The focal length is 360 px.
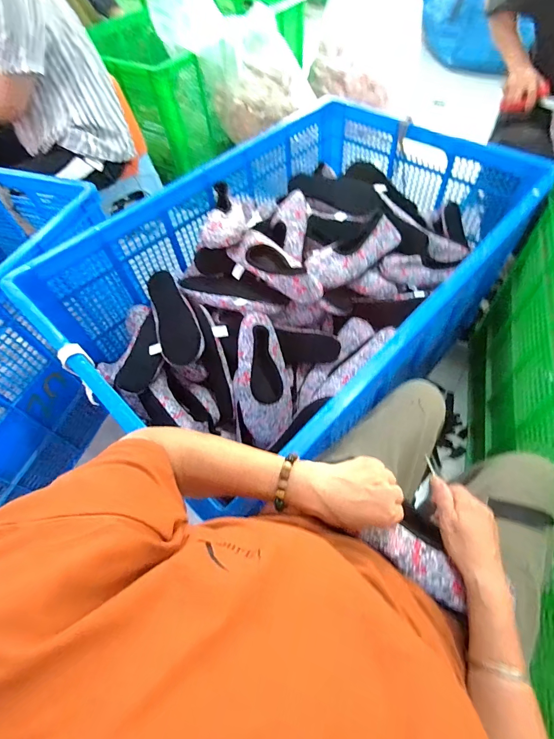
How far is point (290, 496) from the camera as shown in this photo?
1.187 feet

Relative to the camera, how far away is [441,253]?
0.93m

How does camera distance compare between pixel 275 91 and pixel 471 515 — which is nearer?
pixel 471 515

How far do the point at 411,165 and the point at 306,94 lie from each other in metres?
0.89

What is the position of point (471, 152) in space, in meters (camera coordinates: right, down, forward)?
(0.502, -0.559, 0.910)

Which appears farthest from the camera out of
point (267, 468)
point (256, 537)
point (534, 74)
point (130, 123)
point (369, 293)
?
point (130, 123)

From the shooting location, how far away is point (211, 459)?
0.38 metres

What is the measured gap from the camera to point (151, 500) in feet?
0.96

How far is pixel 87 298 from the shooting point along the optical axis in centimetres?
85.3

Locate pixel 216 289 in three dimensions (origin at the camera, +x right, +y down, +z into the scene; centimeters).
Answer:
(-15.0, -19.9, 90.4)

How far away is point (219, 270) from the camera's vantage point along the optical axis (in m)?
0.88

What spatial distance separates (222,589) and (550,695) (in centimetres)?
54.9

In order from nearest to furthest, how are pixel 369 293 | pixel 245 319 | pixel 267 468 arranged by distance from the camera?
1. pixel 267 468
2. pixel 245 319
3. pixel 369 293

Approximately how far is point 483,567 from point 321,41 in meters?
2.32

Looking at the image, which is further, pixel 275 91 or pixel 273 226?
pixel 275 91

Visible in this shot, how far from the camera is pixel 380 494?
366 mm

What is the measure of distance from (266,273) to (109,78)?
3.368 feet

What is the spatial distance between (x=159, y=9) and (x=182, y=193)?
1.14 m

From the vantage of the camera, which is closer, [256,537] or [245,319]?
[256,537]

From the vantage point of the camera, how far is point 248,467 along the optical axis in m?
0.37

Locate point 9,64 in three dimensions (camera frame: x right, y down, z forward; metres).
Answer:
(-0.759, -0.867, 1.041)

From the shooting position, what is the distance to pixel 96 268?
0.83 metres

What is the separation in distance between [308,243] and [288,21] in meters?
1.54
